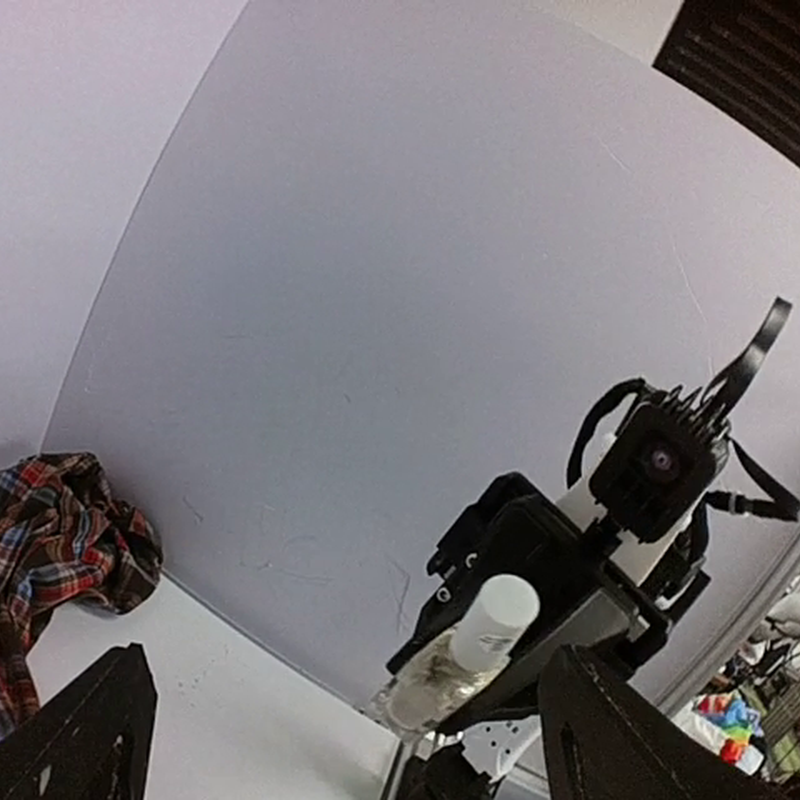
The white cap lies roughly 5.2 cm from the fingertips.
